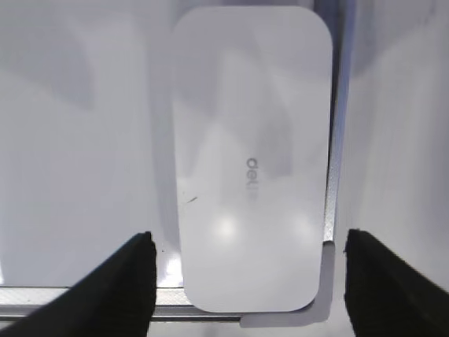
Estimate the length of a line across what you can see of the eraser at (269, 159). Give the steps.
True size ≈ 6.0 cm
Edge pixels: (175, 159), (327, 159)
Size in the image = 327 - 175 = 152 px
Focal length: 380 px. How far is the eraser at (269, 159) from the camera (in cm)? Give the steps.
Distance from the camera = focal length · true size / size in the image = 380 · 6.0 / 152 = 15.0 cm
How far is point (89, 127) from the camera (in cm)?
18.0
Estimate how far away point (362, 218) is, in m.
0.21
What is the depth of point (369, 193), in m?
0.20
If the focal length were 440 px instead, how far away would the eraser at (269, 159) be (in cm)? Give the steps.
Distance from the camera = focal length · true size / size in the image = 440 · 6.0 / 152 = 17.4 cm
